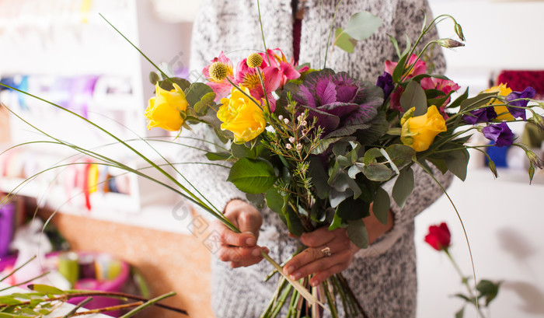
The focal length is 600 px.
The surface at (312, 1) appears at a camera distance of 1334 millimeters.
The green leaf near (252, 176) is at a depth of 892 millimeters.
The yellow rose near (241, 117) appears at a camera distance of 808 millimeters.
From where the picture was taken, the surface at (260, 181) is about 899 millimeters away.
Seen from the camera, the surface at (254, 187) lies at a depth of 901 millimeters.
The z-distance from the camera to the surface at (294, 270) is 1018 millimeters.
